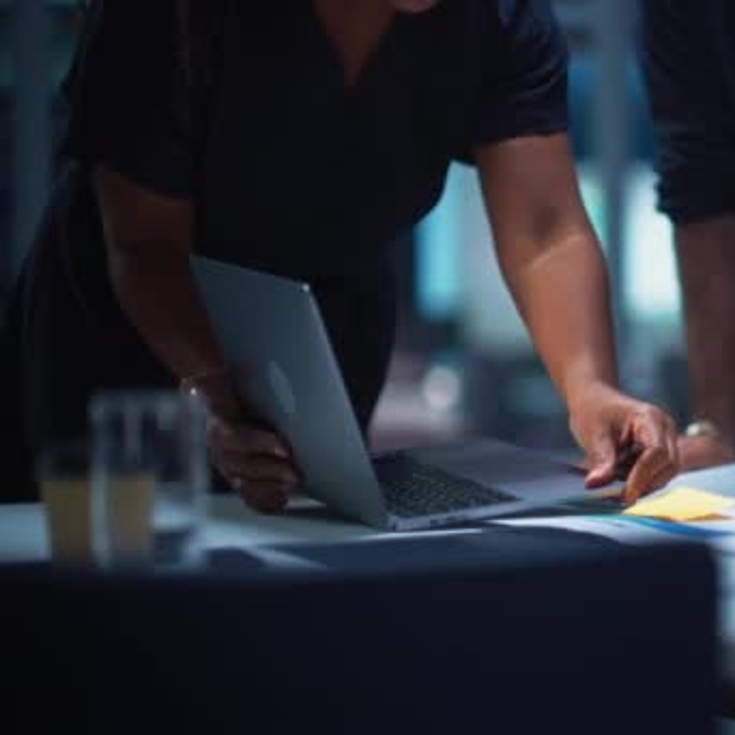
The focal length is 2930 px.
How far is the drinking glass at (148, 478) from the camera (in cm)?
195.3
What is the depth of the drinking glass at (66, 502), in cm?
196.6
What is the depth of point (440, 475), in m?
2.218
